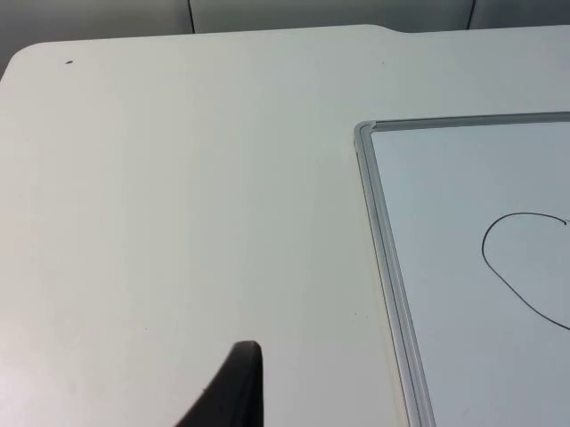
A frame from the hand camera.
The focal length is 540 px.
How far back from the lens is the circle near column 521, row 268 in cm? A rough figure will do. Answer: 46 cm
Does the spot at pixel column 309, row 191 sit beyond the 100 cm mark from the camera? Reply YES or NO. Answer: NO
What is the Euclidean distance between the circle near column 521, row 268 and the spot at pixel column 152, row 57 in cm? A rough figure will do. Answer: 51 cm
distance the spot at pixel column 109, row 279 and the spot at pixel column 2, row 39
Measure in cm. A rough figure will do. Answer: 53 cm
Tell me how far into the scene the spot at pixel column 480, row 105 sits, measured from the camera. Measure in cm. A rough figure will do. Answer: 62 cm
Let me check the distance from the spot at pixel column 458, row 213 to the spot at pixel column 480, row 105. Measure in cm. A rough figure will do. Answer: 18 cm
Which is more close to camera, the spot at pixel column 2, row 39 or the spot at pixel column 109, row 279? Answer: the spot at pixel column 109, row 279
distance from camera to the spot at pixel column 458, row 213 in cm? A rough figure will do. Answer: 50 cm
